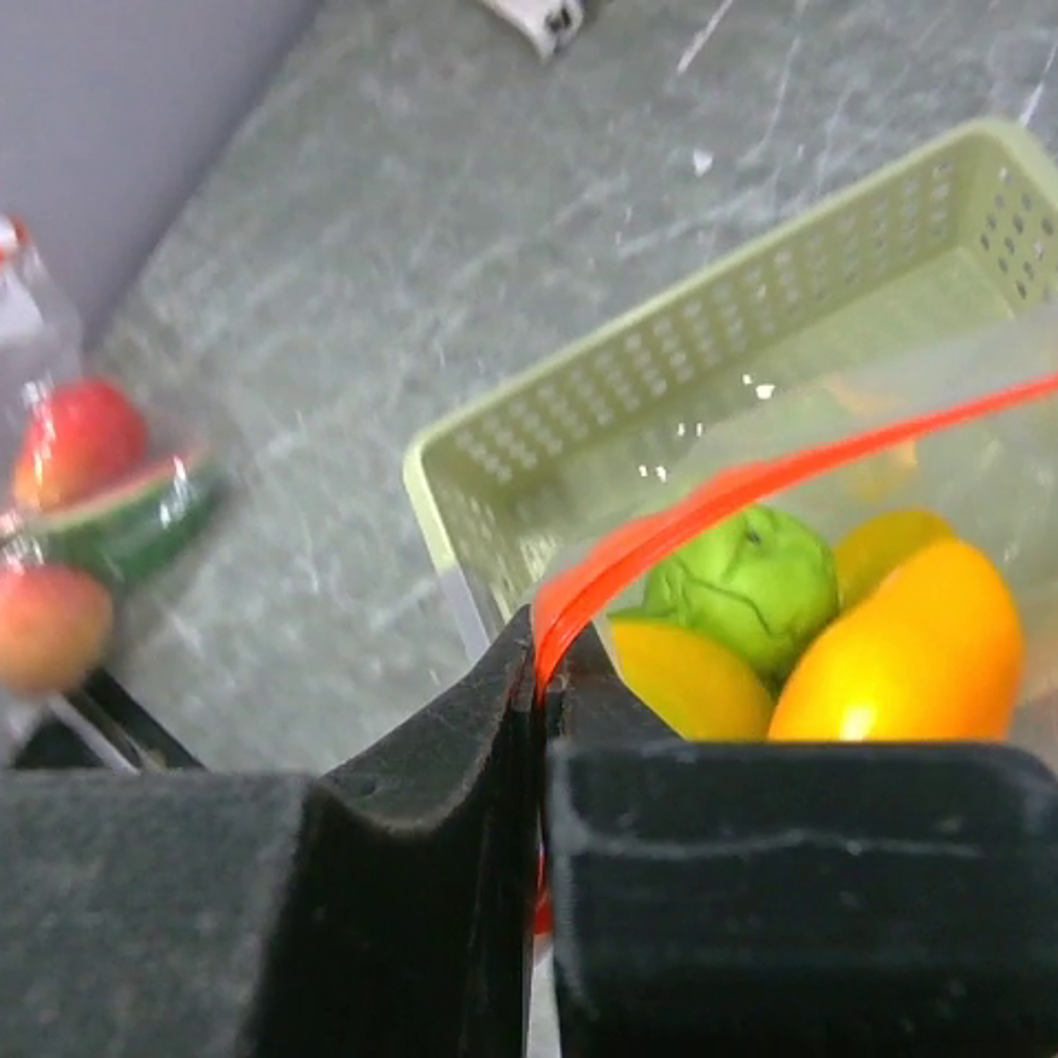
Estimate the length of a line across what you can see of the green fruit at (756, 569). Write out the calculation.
Real span ≈ 4.7 cm
Edge pixels: (715, 641), (787, 517)
Span in pixels = √((787 - 715)² + (641 - 517)²) = 143 px
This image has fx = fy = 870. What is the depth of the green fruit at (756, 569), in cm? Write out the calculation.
Distance from the camera = focal length × real span / span in pixels = 870 × 4.7 / 143 = 28.6 cm
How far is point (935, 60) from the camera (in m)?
0.451
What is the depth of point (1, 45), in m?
0.491
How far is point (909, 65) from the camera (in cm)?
45.5
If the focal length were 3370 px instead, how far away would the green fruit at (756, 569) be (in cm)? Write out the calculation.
Distance from the camera = focal length × real span / span in pixels = 3370 × 4.7 / 143 = 110.8 cm
